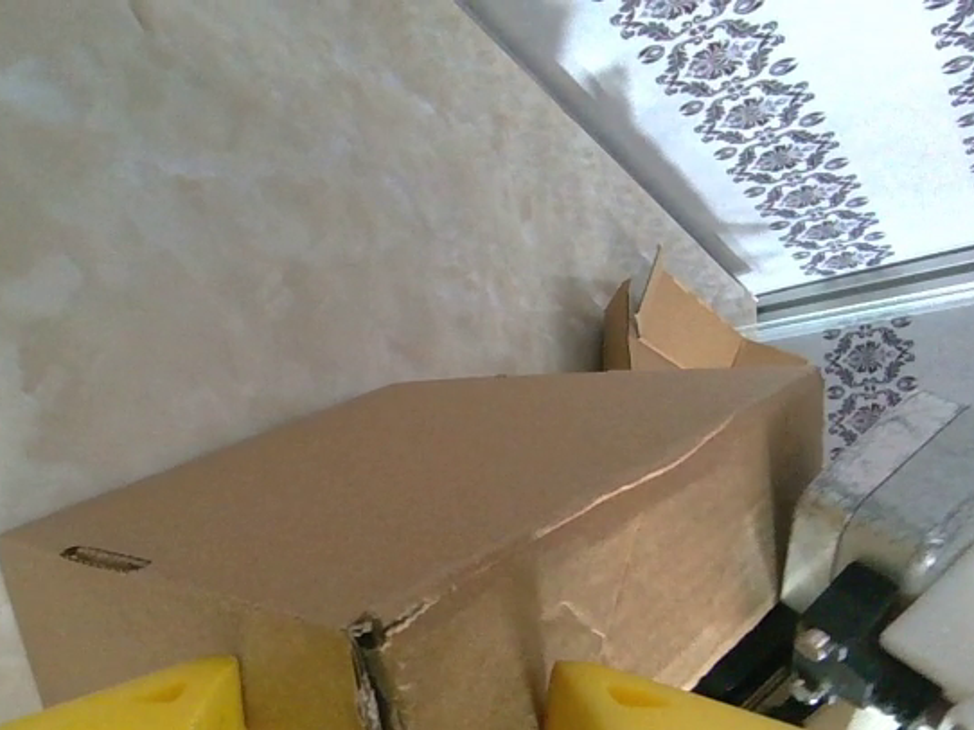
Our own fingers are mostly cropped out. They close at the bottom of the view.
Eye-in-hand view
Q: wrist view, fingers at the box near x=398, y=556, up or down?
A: Up.
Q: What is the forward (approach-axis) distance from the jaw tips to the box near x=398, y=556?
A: 0.4 in.
